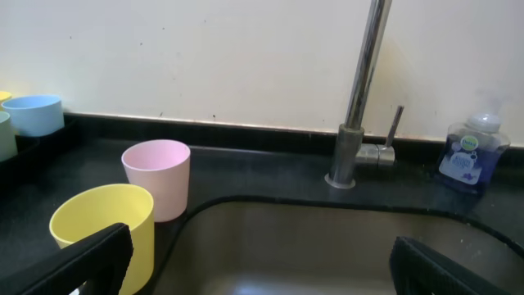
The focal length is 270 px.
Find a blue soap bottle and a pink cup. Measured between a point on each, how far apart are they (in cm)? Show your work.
Blue soap bottle: at (467, 156), depth ≈ 42.5 cm
Pink cup: at (157, 177), depth ≈ 29.8 cm
Gap in the image plane ≈ 44.6 cm
Depth gap = 42.5 - 29.8 = 12.7 cm
Straight-line distance = sqrt(gap in the image plane^2 + depth gap^2) = sqrt(44.6^2 + 12.7^2) = 46.4 cm
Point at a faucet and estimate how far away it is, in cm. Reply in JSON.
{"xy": [359, 97], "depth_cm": 38.2}
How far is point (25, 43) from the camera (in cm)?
48.9
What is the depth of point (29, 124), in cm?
43.6
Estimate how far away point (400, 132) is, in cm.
52.0
